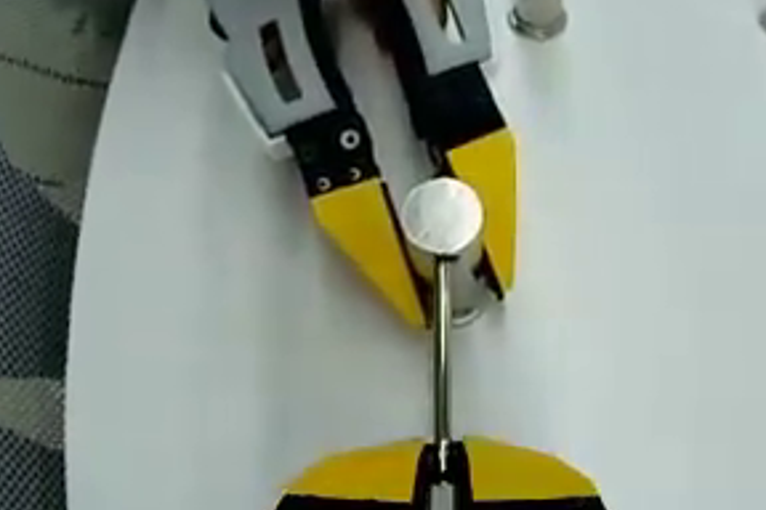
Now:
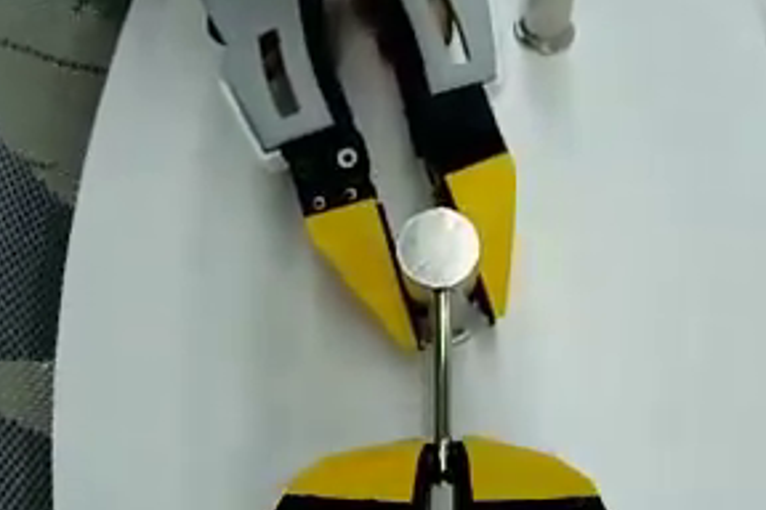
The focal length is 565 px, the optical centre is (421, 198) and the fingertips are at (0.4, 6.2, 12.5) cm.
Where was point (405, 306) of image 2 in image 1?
[411, 282]
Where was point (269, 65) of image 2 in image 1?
[271, 54]
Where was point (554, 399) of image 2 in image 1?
[556, 391]
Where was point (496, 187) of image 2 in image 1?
[496, 161]
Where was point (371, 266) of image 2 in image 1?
[376, 244]
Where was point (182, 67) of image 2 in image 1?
[184, 66]
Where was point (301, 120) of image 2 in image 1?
[304, 105]
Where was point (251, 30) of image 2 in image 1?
[252, 22]
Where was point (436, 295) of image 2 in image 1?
[438, 270]
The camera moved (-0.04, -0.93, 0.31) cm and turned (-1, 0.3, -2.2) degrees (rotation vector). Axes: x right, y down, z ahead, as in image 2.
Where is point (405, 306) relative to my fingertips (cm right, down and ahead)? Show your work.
Same point in image 1: (411, 282)
Lens distortion: small
Corrected for the turn = (411, 282) rotated by (1, -0.3, 2.2) degrees = (405, 271)
Parallax in y = 271 - 306 = -35 px
Pixels from centre = 271 - 198 = 73 px
Depth = (focal length × move down - pixels from centre × move ahead) / parallax = (565 × (-0.93) - 73 × 0.31) / (-35) = (-525.45 - 22.63) / (-35) = -548.08 / (-35) = 15.7 cm
Right of the camera = (x - centre x) × depth / focal length = (405 - 421) × 15.7 / 565 = -0.4 cm
Down from the camera = (y - centre y) × depth / focal length = (306 - 198) × 15.7 / 565 = 3.0 cm
Offset = (right, down, depth) - fingertips = (-0.4, 3.0, 15.7) - (0.4, 6.2, 12.5) = (-0.8, -3.2, 3.2) cm
Would closing now pinch that exact spot? no
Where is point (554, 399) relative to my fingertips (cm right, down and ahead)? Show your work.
Same point in image 1: (556, 391)
Lens distortion: too large to triangulate
Estimated depth ≈ 17.1 cm
Right of the camera ≈ 4.3 cm
Down from the camera ≈ 6.5 cm
Offset = (right, down, depth) - fingertips = (4.3, 6.5, 17.1) - (0.4, 6.2, 12.5) = (3.9, 0.3, 4.6) cm
Would closing now pinch that exact spot? no
